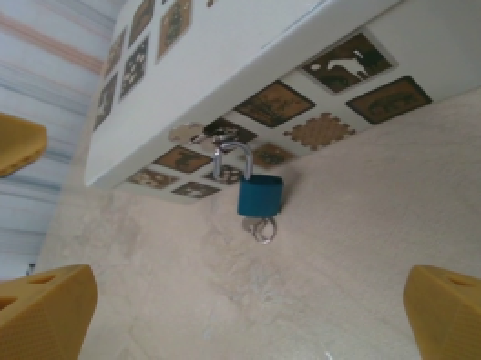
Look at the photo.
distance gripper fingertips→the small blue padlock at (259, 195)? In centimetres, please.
roughly 8.6 cm

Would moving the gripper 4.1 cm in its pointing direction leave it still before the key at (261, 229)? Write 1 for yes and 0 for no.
1

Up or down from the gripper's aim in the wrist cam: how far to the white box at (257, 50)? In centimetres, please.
Approximately 6.0 cm up.

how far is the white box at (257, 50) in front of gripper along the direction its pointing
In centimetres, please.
Approximately 4.6 cm.

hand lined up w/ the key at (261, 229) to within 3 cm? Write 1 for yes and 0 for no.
0

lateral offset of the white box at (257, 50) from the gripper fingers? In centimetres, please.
Probably 0.2 cm to the right.

